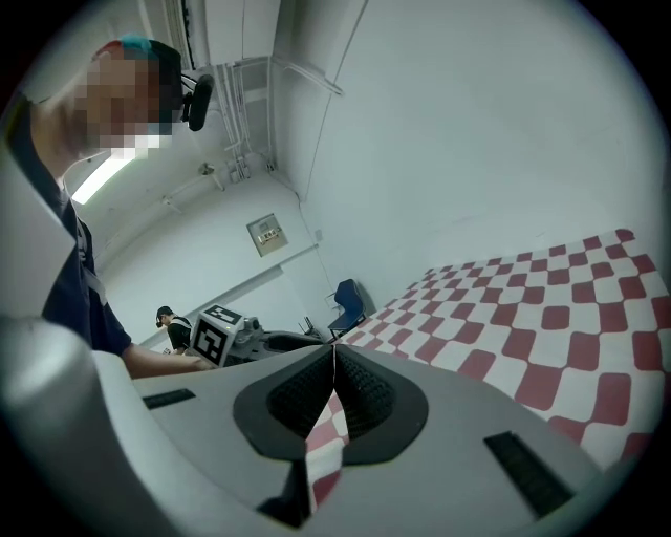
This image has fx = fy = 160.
<question>What's the camera depth reading for point (x=275, y=171), in meters?</question>
<answer>2.39</answer>
<question>distance from camera to point (x=328, y=217), in meters?</question>
<answer>1.85</answer>
<question>How far does point (x=338, y=216) lie from the point of view of this shot, in meters?</question>
<answer>1.65</answer>
